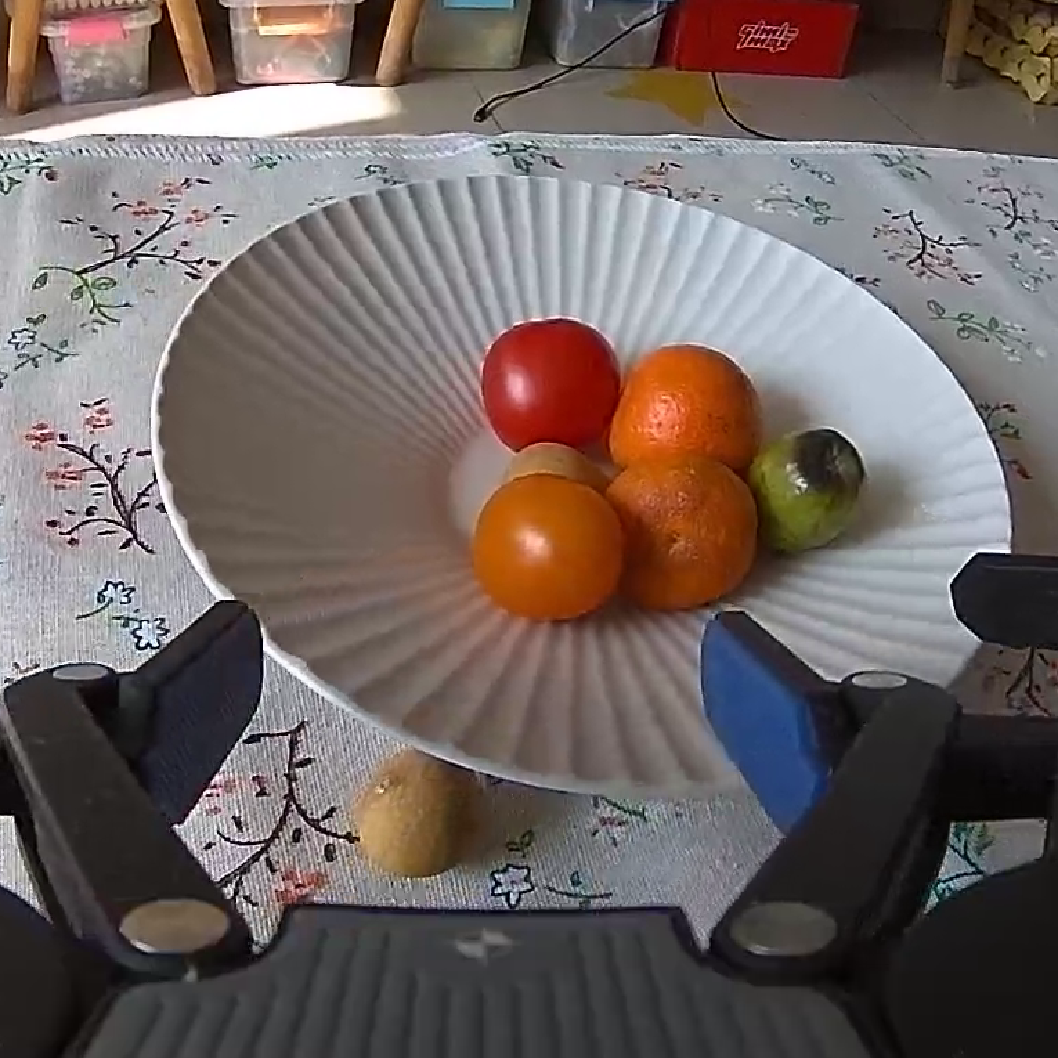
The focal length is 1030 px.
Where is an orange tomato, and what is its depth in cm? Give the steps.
Pixel: (549, 544)
Opposite edges: (470, 548), (624, 548)
Size in the image = 624 − 470 = 154 px
Real size ≈ 3.3 cm
Depth = focal length × real size / size in the image = 1030 × 3.3 / 154 = 22.1 cm
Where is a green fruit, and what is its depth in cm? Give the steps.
Pixel: (808, 488)
Opposite edges: (797, 431), (820, 546)
Size in the image = √((820 − 797)² + (546 − 431)²) = 117 px
Real size ≈ 2.8 cm
Depth = focal length × real size / size in the image = 1030 × 2.8 / 117 = 24.6 cm
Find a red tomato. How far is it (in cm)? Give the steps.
Pixel: (549, 385)
Opposite edges: (480, 385), (620, 385)
Size in the image = 620 − 480 = 140 px
Real size ≈ 3.6 cm
Depth = focal length × real size / size in the image = 1030 × 3.6 / 140 = 26.5 cm
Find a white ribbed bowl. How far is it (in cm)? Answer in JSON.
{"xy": [349, 412], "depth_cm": 26.2}
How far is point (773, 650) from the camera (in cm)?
11.9
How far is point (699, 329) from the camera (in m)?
0.305
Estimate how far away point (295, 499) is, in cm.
22.8
